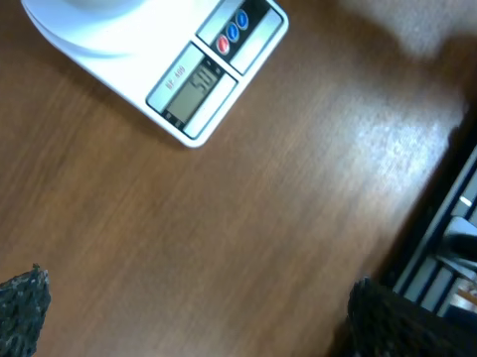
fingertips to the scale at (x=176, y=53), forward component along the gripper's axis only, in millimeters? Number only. 225
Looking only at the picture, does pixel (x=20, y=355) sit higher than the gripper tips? No.
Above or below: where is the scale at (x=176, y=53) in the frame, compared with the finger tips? Above.
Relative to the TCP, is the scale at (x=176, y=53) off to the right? No.
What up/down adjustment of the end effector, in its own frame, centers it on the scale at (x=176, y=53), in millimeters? up: 48
